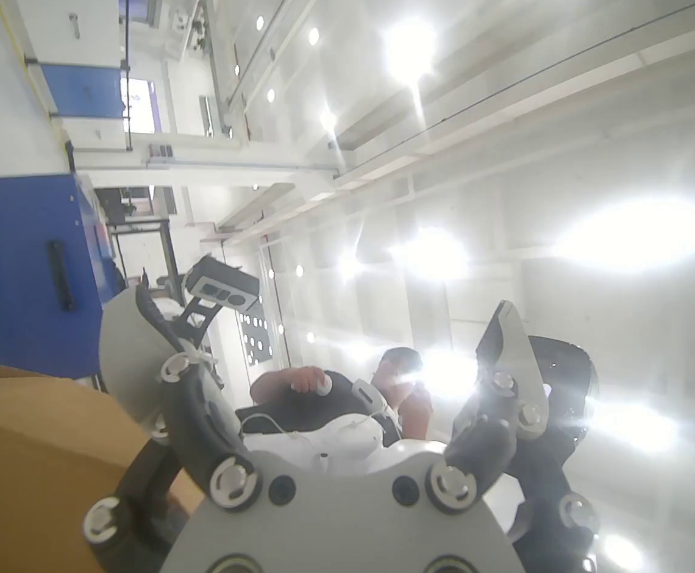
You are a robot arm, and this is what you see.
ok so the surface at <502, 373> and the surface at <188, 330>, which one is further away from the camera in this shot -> surface at <188, 330>
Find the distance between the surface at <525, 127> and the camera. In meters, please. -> 3.60
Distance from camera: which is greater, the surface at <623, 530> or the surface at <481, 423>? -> surface at <623, 530>
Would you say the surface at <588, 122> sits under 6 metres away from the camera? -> Yes
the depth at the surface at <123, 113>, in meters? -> 4.23
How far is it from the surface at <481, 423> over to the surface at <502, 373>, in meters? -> 0.02
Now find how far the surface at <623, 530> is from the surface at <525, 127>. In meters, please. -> 5.01
